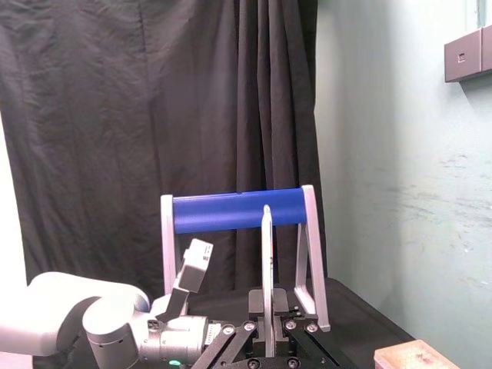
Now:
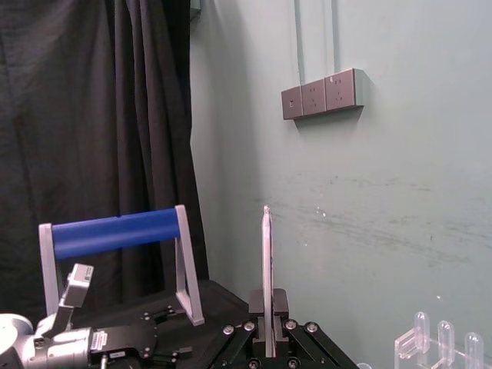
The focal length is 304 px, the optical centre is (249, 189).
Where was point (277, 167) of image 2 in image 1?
[427, 148]
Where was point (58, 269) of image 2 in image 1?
[176, 244]
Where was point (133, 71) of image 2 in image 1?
[256, 44]
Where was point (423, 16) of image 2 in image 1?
out of view
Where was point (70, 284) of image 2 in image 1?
[185, 264]
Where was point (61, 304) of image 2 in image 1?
[176, 286]
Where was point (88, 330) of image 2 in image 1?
[203, 319]
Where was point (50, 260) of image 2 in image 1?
[169, 234]
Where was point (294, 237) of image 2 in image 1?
[447, 239]
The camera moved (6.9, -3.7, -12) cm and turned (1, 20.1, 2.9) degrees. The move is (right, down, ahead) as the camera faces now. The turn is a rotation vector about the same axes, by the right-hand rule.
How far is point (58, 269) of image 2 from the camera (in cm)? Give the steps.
Match in image 1: (176, 244)
Lens distortion: small
Corrected for the turn = (176, 244) rotated by (-1, -20.1, -2.9) degrees = (50, 266)
Parallax in x = 50 - 58 = -8 px, too small to triangulate
Depth ~ 60.6 cm
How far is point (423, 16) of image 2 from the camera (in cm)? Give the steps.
Match in image 1: out of view, so can't triangulate
Depth ~ 60.6 cm
